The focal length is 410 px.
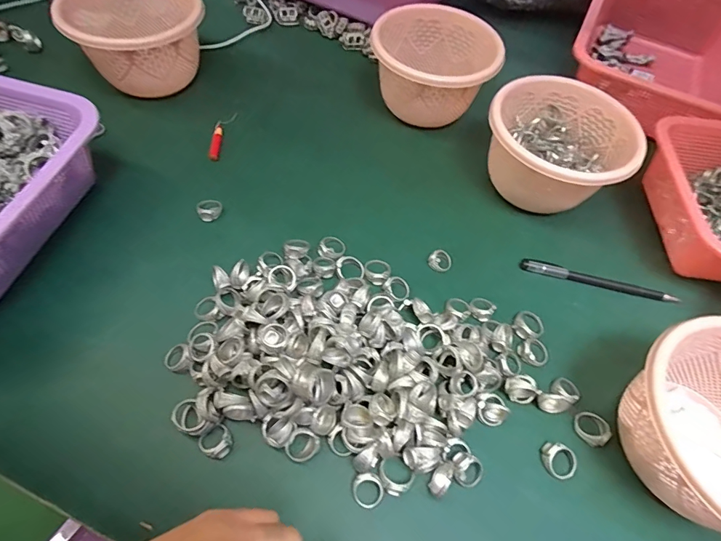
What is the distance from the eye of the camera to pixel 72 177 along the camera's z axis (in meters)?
0.362

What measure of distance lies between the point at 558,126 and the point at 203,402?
1.503 ft

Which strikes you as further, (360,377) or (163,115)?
(163,115)

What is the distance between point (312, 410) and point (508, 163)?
302 millimetres

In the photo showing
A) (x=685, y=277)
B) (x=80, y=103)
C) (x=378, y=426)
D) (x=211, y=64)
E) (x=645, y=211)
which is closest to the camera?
(x=378, y=426)

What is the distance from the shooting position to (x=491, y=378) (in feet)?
1.125

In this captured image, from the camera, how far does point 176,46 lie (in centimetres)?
45.7

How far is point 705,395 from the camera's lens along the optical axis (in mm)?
346

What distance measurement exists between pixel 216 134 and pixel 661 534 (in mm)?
547

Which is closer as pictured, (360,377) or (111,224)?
(360,377)

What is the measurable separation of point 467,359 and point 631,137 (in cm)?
28.8

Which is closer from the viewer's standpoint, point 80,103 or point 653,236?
point 80,103

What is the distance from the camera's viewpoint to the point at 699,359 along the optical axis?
0.330 meters

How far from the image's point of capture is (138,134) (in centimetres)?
45.5

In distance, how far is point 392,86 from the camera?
482mm

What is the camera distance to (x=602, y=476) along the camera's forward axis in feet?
1.045

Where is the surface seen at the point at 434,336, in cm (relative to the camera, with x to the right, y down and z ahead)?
(6.6, 5.9, 36.6)

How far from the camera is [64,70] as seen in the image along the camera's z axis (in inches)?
20.72

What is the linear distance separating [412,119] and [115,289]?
0.371 metres

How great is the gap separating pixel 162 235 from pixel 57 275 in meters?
0.091

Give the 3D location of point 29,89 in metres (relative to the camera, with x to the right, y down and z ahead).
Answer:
(-0.296, -0.162, 0.366)

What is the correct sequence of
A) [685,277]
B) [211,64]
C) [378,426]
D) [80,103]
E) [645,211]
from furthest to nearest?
[211,64], [645,211], [685,277], [80,103], [378,426]

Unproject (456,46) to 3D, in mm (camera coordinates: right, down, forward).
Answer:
(124, -292, 532)
